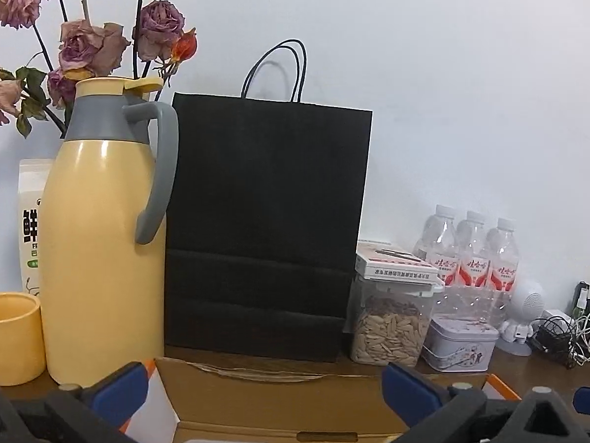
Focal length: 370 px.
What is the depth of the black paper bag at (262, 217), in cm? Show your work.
True size ≈ 32.5 cm
Endpoints: (250, 354), (273, 102)
Apparent size = √((273 − 250)² + (354 − 102)²) = 253 px
Depth = focal length × true size ÷ apparent size = 370 × 32.5 ÷ 253 = 47.5 cm
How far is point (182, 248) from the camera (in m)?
0.46
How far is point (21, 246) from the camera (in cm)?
37.7
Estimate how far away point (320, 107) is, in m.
0.41
